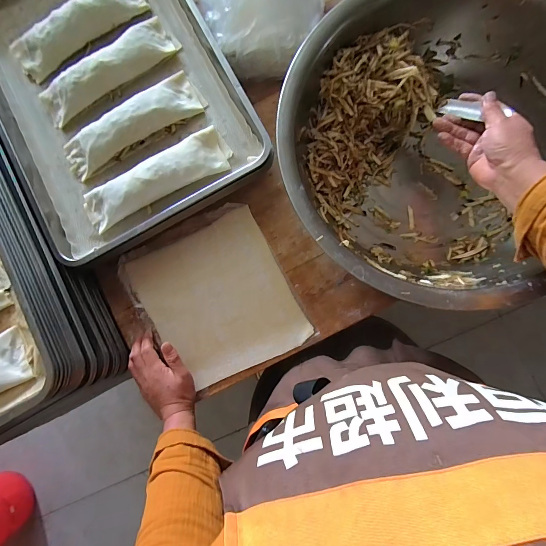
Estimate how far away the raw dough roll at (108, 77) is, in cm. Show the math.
Opposite edges: (48, 111), (166, 33)
True size: about 25.2 cm
Size in the image = sqrt((166 - 48)^2 + (111 - 33)^2) = 141 px
Focal length: about 310 px
Distance from the camera = focal length * true size / size in the image = 310 * 25.2 / 141 = 55.4 cm
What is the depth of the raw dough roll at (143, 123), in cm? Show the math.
Opposite edges: (69, 163), (196, 88)
True size: about 25.6 cm
Size in the image = sqrt((196 - 69)^2 + (163 - 88)^2) = 147 px
Distance from the camera = focal length * true size / size in the image = 310 * 25.6 / 147 = 54.0 cm
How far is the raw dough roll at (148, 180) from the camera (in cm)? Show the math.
Opposite edges: (87, 214), (227, 145)
True size: about 26.3 cm
Size in the image = sqrt((227 - 87)^2 + (214 - 145)^2) = 156 px
Distance from the camera = focal length * true size / size in the image = 310 * 26.3 / 156 = 52.3 cm
